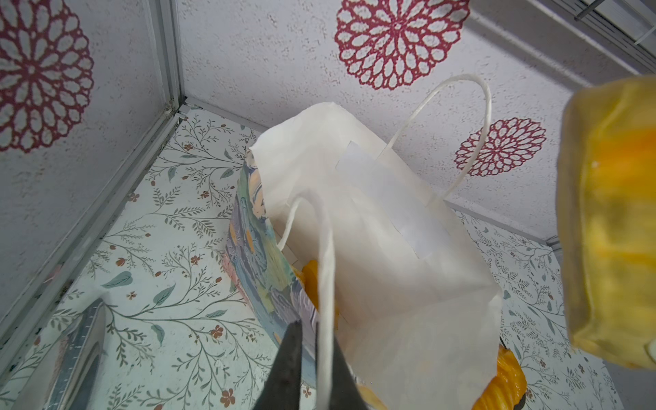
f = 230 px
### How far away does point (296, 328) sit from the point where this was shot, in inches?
Looks like 3.2 inches.

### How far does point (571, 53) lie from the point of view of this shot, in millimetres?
I'd estimate 378 millimetres.

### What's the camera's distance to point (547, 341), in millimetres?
It's about 542 millimetres away.

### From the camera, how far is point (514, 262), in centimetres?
63.5 centimetres, roughly.

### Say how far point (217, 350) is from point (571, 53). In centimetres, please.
Best guess: 69.9 centimetres.

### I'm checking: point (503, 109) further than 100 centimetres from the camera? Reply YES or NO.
NO

